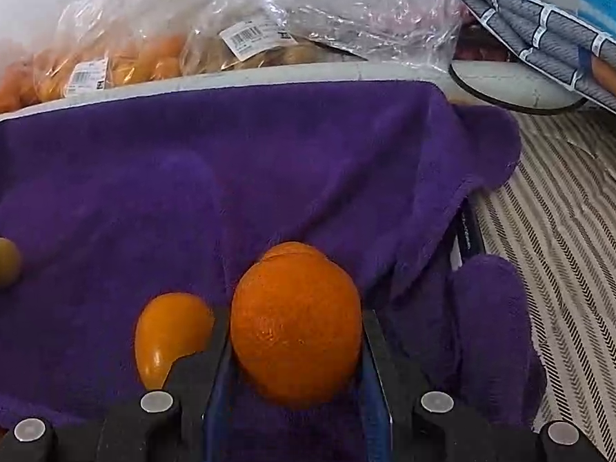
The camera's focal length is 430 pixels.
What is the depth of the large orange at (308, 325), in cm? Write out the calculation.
Physical size ≈ 3.2 cm
Edge pixels: (230, 325), (361, 325)
Size in pixels = 361 - 230 = 131 px
Depth = focal length * physical size / size in pixels = 430 * 3.2 / 131 = 10.5 cm
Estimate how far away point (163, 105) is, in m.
0.258
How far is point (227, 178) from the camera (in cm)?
22.9
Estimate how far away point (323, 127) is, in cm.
23.9
